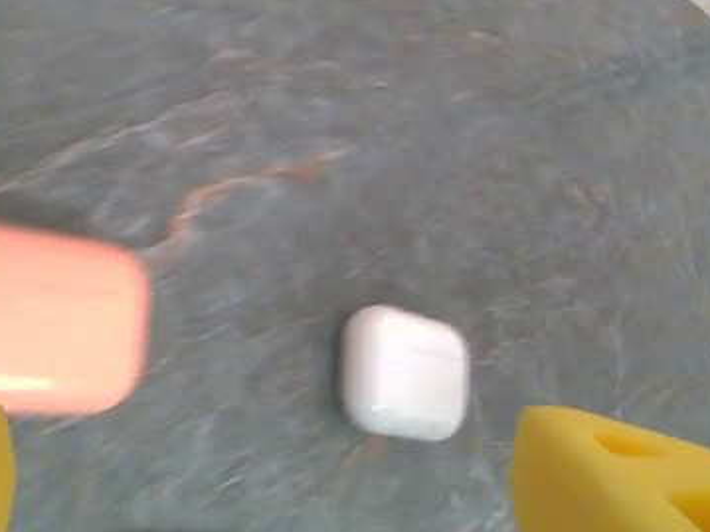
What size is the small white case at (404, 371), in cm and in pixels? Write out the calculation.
Actual span ≈ 4.3 cm
Opposite edges: (394, 436), (413, 315)
Span in the image = √((413 - 394)² + (436 - 315)²) = 122 px
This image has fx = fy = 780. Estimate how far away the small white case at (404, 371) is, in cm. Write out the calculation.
Distance = focal length × actual span / span in the image = 780 × 4.3 / 122 = 27.5 cm
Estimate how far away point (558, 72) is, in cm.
46.1
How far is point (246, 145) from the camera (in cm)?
27.6
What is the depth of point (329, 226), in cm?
29.5
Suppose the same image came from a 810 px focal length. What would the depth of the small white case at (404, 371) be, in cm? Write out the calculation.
Distance = focal length × actual span / span in the image = 810 × 4.3 / 122 = 28.5 cm
